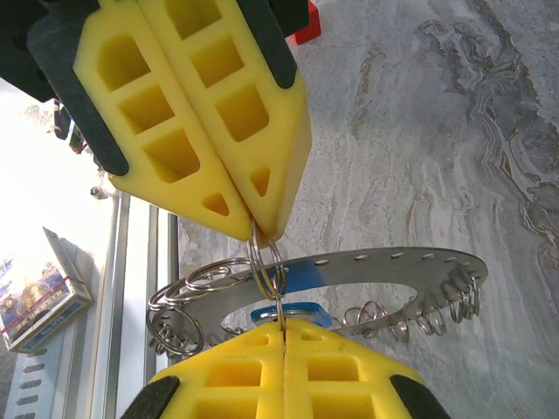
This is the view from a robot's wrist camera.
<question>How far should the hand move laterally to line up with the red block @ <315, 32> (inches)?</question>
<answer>right by 1.5</answer>
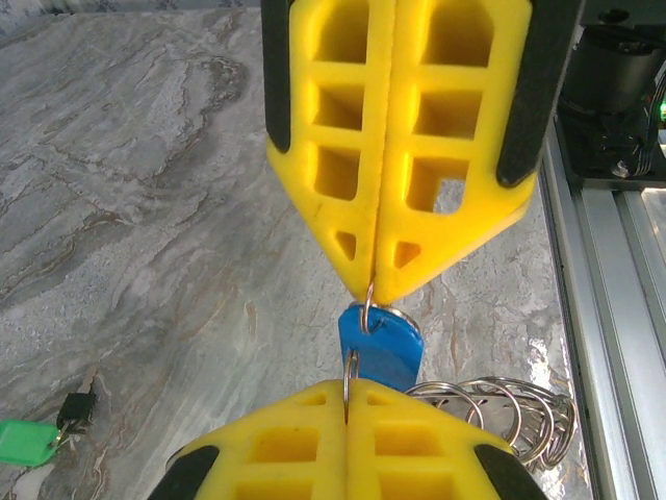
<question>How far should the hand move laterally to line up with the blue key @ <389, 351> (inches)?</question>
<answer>right by 0.4</answer>
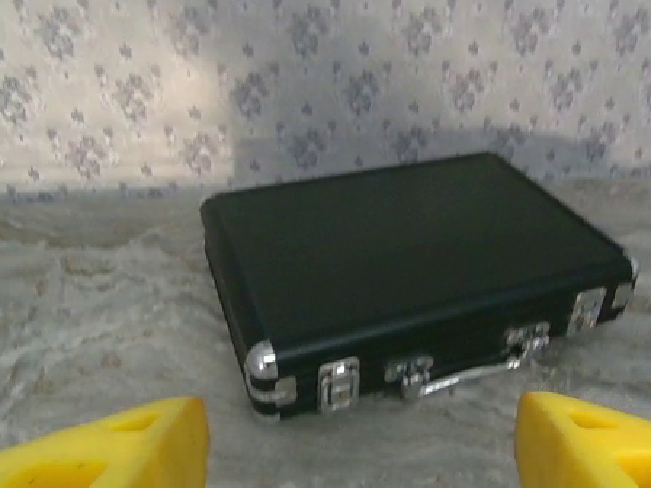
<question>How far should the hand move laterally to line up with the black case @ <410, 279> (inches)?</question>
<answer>right by 1.4</answer>
